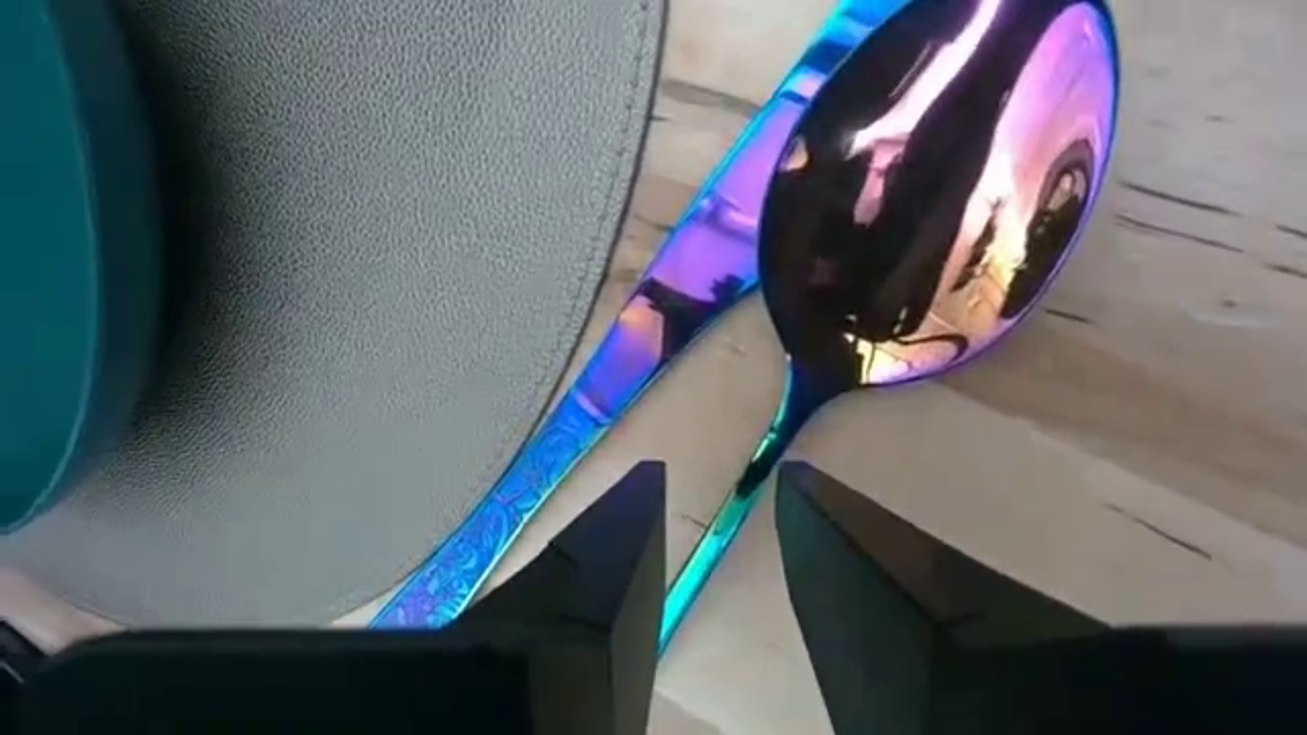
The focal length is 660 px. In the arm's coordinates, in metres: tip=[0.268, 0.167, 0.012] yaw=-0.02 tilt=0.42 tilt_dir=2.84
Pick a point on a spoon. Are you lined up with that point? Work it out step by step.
Spoon: pixel (930, 194)
Going straight down, the gripper lands at: (751, 447)
Error right in the image ≈ 0.027 m
Error up in the image ≈ 0.046 m
Image right, in the arm's axes = (cos(yaw), sin(yaw)) = (cos(-0.02), sin(-0.02)) = (1.000, -0.020)
Image up, in the arm's axes = (-sin(yaw), cos(yaw)) = (0.020, 1.000)
Move = error right × image right + error up × image up = 0.027 × (1.000, -0.020) + 0.046 × (0.020, 1.000) = (0.028, 0.045) m
Goal = tip + move = (0.268, 0.167) + (0.028, 0.045) = (0.296, 0.212) m
Distance to move = √(0.028² + 0.045²) = 0.053 m
Lined up (within 0.02 m)? 0.053 ≥ 0.02, so no
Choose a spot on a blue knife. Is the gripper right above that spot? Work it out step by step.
Blue knife: pixel (609, 413)
Going straight down, the gripper lands at: (751, 447)
Error right in the image ≈ -0.029 m
Error up in the image ≈ 0.003 m
Image right, in the arm's axes = (cos(yaw), sin(yaw)) = (cos(-0.02), sin(-0.02)) = (1.000, -0.020)
Image up, in the arm's axes = (-sin(yaw), cos(yaw)) = (0.020, 1.000)
Move = error right × image right + error up × image up = -0.029 × (1.000, -0.020) + 0.003 × (0.020, 1.000) = (-0.029, 0.004) m
Goal = tip + move = (0.268, 0.167) + (-0.029, 0.004) = (0.239, 0.171) m
Distance to move = √((-0.029)² + 0.004²) = 0.029 m
Lined up (within 0.02 m)? 0.029 ≥ 0.02, so no
